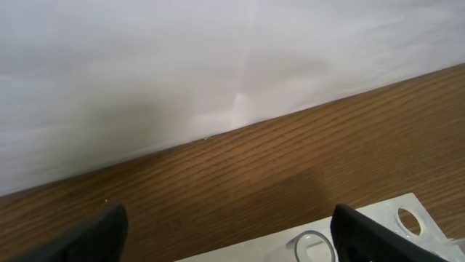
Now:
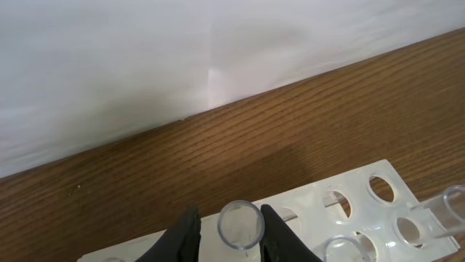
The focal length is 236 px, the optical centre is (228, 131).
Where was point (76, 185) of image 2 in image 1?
[104, 199]
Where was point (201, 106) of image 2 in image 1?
[224, 127]
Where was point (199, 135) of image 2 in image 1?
[221, 154]
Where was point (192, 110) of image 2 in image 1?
[215, 130]
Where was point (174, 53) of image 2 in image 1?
[208, 79]
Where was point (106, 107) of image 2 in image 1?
[139, 125]
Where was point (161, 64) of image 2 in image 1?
[195, 88]
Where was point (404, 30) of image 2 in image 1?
[415, 63]
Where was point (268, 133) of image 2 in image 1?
[287, 156]
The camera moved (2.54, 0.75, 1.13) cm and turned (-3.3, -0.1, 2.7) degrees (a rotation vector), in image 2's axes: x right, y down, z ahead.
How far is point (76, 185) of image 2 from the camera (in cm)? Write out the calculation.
In image 1: (104, 199)
Lens distortion: small
Without the rotation = (104, 199) rotated by (3.3, 0.1, -2.7) degrees = (109, 190)
Parallax in x = 109 - 76 = 33 px
Pixels from centre = 109 - 228 = -119 px
Depth = (focal length * move right - pixels from centre * move ahead) / parallax = (236 * 2.54 - (-119) * 1.13) / 33 = (599.44 - (-134.47)) / 33 = 733.91 / 33 = 22.2 cm
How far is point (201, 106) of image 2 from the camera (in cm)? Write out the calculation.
In image 1: (224, 127)
Lens distortion: small
Without the rotation = (224, 127) rotated by (3.3, 0.1, -2.7) degrees = (224, 114)
Parallax in x = 224 - 201 = 23 px
Pixels from centre = 224 - 228 = -4 px
Depth = (focal length * move right - pixels from centre * move ahead) / parallax = (236 * 2.54 - (-4) * 1.13) / 23 = (599.44 - (-4.52)) / 23 = 603.96 / 23 = 26.3 cm
